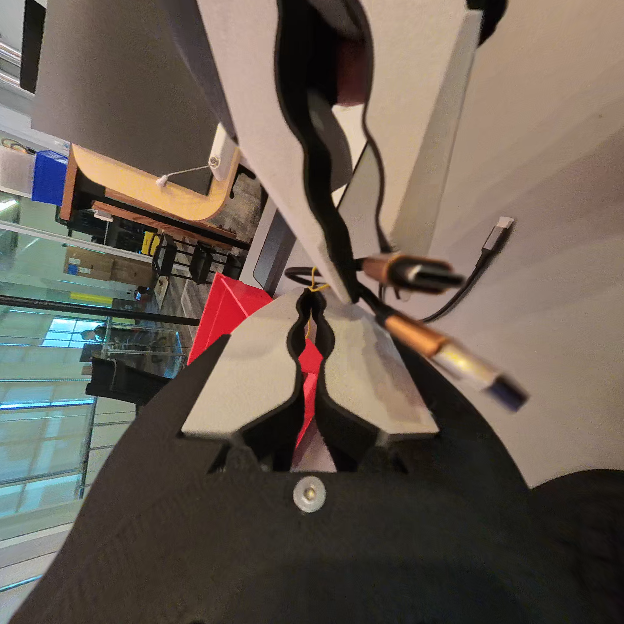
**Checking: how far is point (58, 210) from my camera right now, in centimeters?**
~479.0 cm

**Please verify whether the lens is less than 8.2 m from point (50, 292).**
Yes

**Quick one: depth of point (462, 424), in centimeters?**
~6.5 cm

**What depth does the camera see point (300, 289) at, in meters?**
~0.120 m

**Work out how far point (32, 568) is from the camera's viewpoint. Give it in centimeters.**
~334.4 cm

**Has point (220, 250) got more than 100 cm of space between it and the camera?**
Yes

